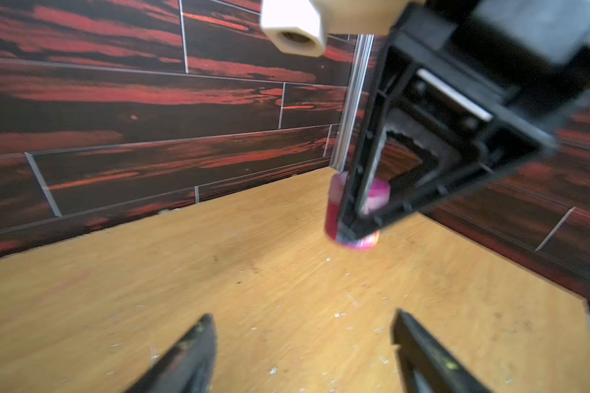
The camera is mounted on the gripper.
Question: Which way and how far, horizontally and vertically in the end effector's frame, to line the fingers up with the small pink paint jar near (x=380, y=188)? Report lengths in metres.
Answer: It's 0.043 metres to the right and 0.037 metres up.

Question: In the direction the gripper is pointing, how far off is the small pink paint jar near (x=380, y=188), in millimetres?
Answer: 49 millimetres from the fingertips.

